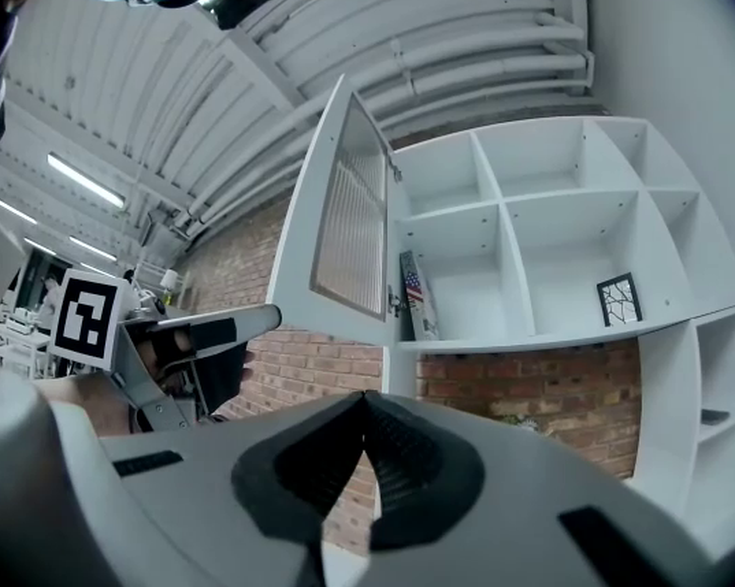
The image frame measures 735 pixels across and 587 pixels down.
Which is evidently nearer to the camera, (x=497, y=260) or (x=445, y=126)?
(x=497, y=260)

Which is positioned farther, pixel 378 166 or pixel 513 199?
pixel 378 166

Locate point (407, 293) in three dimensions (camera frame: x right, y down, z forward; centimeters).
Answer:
(10.4, 0.0, 53.3)

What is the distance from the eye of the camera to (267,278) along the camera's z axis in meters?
1.219

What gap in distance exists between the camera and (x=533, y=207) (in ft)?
1.282

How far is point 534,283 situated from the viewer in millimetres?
517

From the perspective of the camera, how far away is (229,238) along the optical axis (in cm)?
178.8

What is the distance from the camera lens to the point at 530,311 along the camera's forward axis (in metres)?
0.309

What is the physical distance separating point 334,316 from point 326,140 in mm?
297

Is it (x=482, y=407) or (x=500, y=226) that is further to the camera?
(x=482, y=407)

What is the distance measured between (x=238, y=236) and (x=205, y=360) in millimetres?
1934

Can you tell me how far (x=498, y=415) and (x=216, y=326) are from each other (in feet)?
2.337

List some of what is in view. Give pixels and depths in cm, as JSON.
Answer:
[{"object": "door", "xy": [340, 216], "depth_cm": 31.3}]

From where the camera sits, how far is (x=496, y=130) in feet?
1.563

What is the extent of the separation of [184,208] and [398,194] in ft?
7.965

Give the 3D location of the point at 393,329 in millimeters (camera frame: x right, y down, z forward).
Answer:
(58, 79, 452)

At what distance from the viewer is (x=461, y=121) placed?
937 mm

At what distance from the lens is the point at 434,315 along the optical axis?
567 mm
